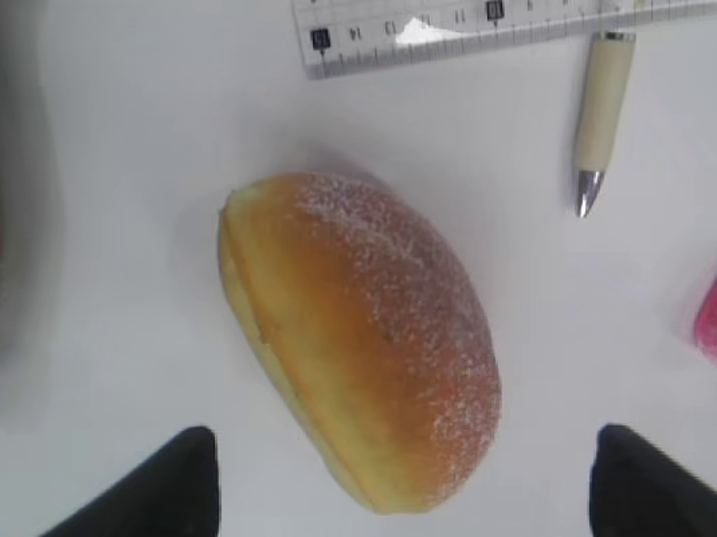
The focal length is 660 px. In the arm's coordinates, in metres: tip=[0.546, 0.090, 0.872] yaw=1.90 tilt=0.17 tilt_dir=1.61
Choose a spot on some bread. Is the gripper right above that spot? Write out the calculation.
Bread: pixel (356, 305)
Where the gripper would land: (374, 355)
Error right in the image ≈ -0.004 m
Error up in the image ≈ 0.012 m
Image right, in the arm's axes = (cos(yaw), sin(yaw)) = (cos(1.90), sin(1.90)) = (-0.323, 0.946)
Image up, in the arm's axes = (-sin(yaw), cos(yaw)) = (-0.946, -0.323)
Move = error right * image right + error up * image up = -0.004 * (-0.323, 0.946) + 0.012 * (-0.946, -0.323) = (-0.010, -0.008) m
Target = tip + move = (0.546, 0.090) + (-0.010, -0.008) = (0.536, 0.082) m
Length of the move = sqrt((-0.010)^2 + (-0.008)^2) = 0.013 m
Lined up (within 0.02 m)? 0.013 < 0.02, so yes
